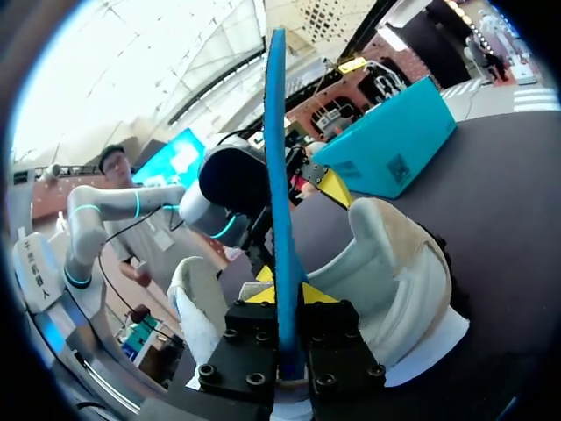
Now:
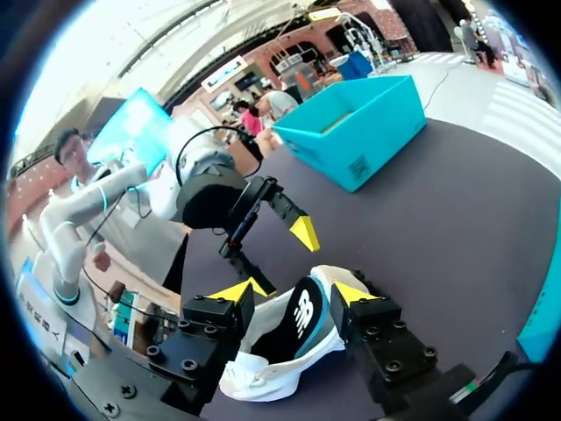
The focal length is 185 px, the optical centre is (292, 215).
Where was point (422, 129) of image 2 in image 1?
[453, 131]
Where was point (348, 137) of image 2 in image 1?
[380, 133]
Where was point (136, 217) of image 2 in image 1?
[168, 241]
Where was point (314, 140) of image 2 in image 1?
[347, 144]
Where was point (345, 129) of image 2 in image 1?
[376, 125]
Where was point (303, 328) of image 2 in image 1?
moved
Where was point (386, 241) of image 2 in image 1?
[441, 231]
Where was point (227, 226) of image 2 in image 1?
[244, 208]
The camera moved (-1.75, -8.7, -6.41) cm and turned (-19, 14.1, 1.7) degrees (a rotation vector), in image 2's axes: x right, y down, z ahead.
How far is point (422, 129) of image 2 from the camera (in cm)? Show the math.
Match in image 1: (453, 131)
Lens distortion: too large to triangulate
Depth ≈ 34.6 cm
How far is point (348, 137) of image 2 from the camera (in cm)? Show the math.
Match in image 1: (380, 133)
Lens distortion: too large to triangulate
Depth ≈ 29.7 cm
